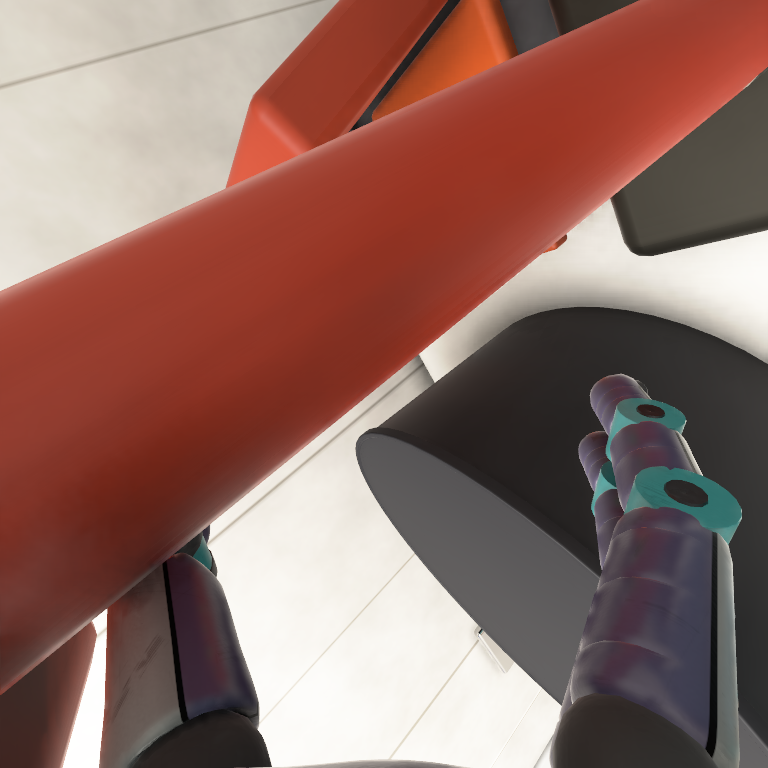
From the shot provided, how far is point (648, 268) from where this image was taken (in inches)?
12.49

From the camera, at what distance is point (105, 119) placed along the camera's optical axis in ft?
1.575

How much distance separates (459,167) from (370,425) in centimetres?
63.0

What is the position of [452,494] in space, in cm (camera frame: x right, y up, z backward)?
(5.4, -8.7, -29.7)

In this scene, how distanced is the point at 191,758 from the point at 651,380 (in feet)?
1.093

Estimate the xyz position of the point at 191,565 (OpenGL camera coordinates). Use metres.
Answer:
(-0.035, -0.033, -0.069)

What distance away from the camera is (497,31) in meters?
0.258

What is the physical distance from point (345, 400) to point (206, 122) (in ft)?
2.127

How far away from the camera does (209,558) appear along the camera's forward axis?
0.267 feet

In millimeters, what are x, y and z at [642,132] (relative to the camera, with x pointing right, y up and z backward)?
(68, 66, -98)

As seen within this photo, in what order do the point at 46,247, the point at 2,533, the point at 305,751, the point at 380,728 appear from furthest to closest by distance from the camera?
the point at 380,728 → the point at 305,751 → the point at 46,247 → the point at 2,533

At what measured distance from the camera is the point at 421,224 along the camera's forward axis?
6.4cm

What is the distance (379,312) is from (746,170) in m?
0.269

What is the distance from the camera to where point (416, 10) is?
225 millimetres

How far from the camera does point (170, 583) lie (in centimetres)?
6.4

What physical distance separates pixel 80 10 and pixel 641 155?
69.6cm

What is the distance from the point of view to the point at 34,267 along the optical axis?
0.454 metres

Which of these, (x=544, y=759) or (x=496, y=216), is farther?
(x=544, y=759)

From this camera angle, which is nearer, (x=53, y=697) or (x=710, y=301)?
(x=53, y=697)

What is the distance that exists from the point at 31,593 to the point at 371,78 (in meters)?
0.264

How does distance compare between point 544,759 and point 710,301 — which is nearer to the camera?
point 710,301

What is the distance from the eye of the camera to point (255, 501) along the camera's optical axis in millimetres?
594

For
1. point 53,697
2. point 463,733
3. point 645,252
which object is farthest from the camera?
point 463,733
